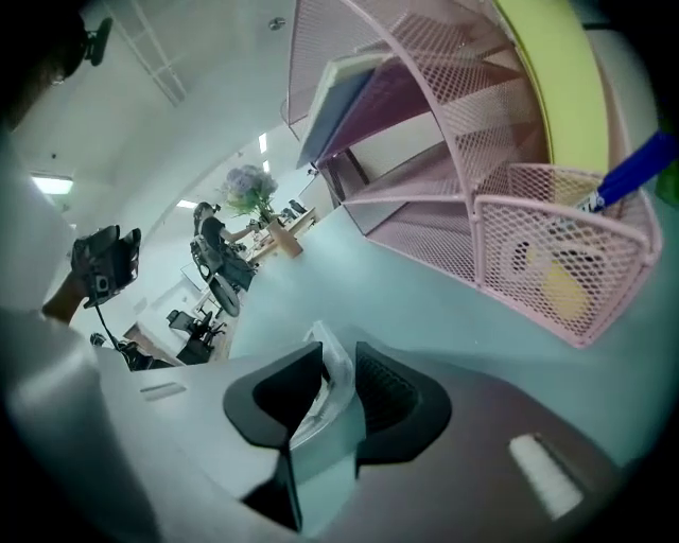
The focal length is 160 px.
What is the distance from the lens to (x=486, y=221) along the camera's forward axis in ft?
0.236

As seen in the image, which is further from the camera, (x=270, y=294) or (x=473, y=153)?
(x=270, y=294)

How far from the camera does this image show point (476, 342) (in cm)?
8.6

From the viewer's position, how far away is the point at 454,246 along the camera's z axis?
6.26 inches

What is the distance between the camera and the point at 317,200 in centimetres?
178.2

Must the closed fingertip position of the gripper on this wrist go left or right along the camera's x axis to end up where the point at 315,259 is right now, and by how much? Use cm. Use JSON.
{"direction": "left", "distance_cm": 5.5}

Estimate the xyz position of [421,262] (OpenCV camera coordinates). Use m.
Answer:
(0.095, -0.004, 0.176)

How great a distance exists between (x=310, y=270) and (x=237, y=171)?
11.88 inches

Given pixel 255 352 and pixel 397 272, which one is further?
pixel 255 352

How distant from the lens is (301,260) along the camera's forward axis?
452mm

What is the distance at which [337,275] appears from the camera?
0.270 meters

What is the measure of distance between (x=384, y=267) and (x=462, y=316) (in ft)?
0.388

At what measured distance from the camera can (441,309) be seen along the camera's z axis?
122mm

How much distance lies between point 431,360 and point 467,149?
0.137 meters

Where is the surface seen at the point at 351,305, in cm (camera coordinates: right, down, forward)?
(1.4, 4.9, 19.3)

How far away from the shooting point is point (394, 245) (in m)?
0.231

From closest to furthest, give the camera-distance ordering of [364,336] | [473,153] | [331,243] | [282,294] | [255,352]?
[473,153]
[364,336]
[255,352]
[282,294]
[331,243]

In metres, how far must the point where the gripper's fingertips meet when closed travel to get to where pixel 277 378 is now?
0.048

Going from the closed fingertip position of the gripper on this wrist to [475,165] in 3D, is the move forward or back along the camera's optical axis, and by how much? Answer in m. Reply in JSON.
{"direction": "back", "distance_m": 0.041}

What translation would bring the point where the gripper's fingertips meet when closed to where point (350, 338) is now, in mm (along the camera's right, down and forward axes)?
(17, 22, 49)

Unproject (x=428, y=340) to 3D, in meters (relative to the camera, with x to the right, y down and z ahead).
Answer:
(0.069, 0.059, 0.110)

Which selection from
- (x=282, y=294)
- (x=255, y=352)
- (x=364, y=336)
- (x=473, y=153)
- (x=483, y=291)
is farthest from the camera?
(x=282, y=294)

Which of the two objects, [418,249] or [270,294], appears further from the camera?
[270,294]

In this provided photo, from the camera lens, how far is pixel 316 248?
0.452 meters

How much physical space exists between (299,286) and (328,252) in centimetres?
10.6

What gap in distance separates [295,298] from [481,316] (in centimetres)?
27.8
